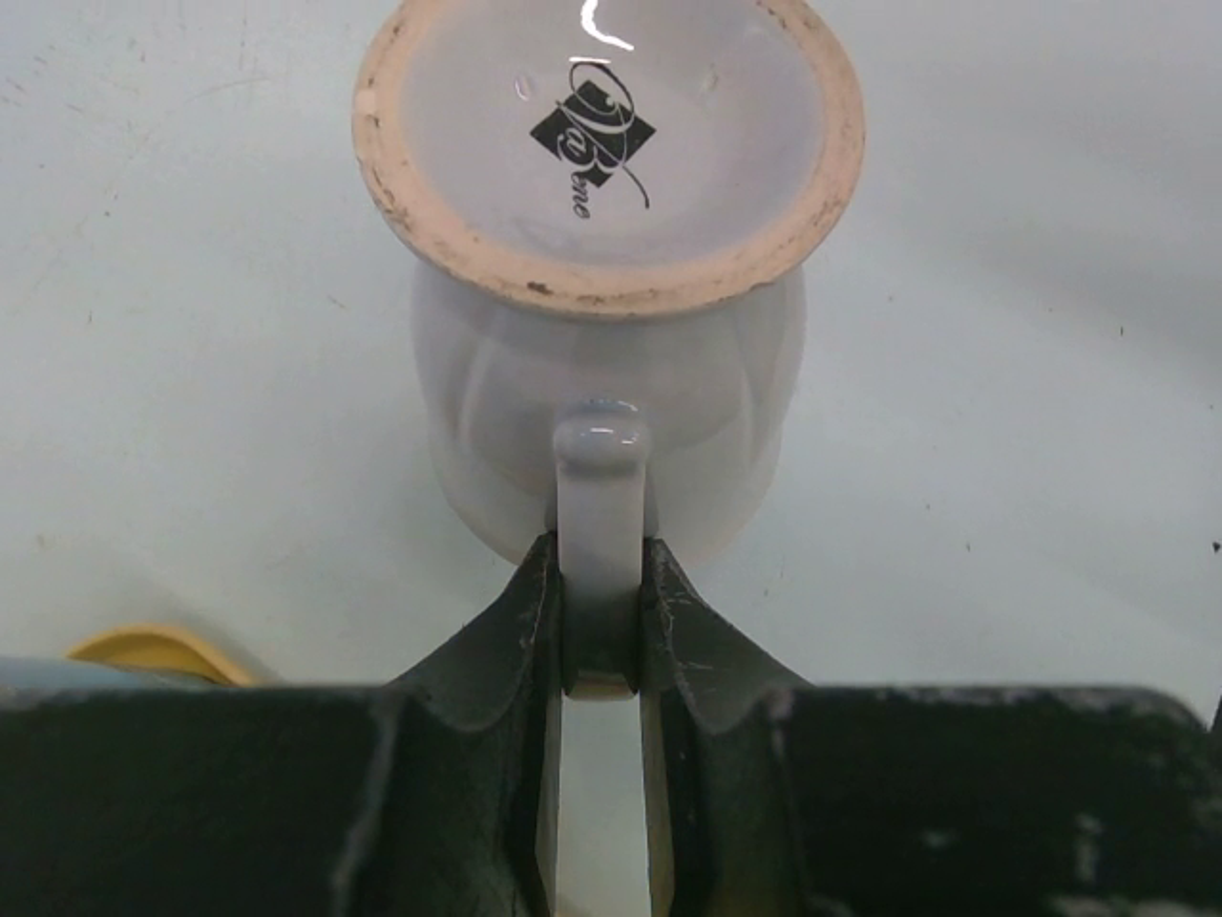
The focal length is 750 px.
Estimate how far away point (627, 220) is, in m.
0.100
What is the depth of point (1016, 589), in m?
0.208
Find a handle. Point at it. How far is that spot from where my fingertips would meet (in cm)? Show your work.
Where the fingertips would meet: at (608, 553), depth ≈ 14.9 cm
Handle: at (600, 440), depth ≈ 11.1 cm
Forward = object depth − fingertip depth = 11.1 − 14.9 = -3.8 cm
Right of the fingertips ≈ -0.1 cm
Down from the fingertips ≈ -2.1 cm
Straight-line distance = √(forward² + right² + down²) = √((-3.8)² + (-0.1)² + (-2.1)²) = 4.3 cm
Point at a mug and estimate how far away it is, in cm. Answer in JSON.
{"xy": [613, 182], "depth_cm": 10.2}
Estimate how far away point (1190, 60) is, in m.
0.258
